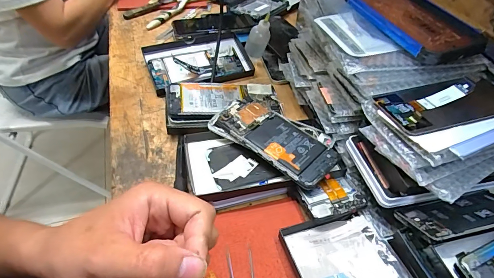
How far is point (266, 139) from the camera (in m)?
0.41
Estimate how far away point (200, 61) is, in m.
0.56
